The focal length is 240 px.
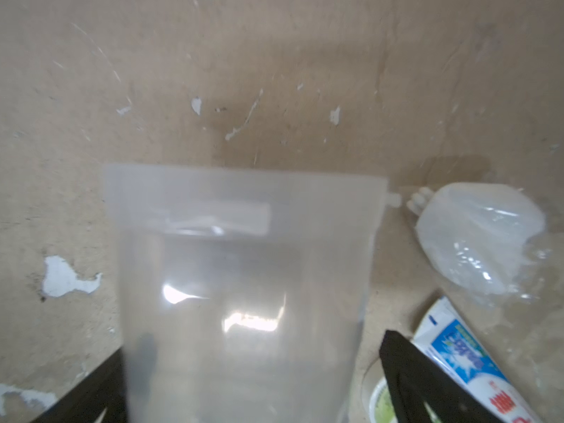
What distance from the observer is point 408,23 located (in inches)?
5.03

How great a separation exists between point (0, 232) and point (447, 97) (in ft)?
0.803

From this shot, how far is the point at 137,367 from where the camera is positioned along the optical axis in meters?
0.082

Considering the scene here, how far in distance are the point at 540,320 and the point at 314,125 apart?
0.166 metres

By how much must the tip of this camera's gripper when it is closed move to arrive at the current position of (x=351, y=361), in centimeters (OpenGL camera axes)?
(4.5, -2.8, -4.2)

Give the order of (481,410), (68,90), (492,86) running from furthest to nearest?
(492,86) > (68,90) > (481,410)

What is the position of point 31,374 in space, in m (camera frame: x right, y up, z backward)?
(-0.137, -0.083, -0.120)

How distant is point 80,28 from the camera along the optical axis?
4.38 inches

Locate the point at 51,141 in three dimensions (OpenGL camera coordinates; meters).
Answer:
(-0.118, 0.033, -0.113)

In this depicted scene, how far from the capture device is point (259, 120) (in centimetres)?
12.3

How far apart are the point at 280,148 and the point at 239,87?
0.036 metres

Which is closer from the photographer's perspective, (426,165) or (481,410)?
(481,410)

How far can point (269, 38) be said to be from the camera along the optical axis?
121mm

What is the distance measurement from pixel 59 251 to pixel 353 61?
7.09 inches

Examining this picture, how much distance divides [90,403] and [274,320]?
0.086 metres

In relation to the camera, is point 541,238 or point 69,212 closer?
point 69,212

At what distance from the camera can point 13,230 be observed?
11.4 centimetres

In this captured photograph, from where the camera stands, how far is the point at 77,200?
116 mm

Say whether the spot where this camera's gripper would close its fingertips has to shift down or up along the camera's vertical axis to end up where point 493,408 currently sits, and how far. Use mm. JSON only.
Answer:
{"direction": "down", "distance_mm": 45}

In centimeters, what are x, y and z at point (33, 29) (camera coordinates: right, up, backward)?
(-12.4, 8.5, -10.9)

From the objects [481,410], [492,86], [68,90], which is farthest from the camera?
[492,86]

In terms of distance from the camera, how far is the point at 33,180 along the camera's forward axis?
0.113 m

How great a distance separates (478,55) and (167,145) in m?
0.169

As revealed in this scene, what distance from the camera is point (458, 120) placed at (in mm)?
134

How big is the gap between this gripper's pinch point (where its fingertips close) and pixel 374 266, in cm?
7.3

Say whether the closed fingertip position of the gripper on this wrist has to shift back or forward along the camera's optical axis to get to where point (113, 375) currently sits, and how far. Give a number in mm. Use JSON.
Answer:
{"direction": "back", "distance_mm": 27}

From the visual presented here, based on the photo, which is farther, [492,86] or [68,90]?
[492,86]
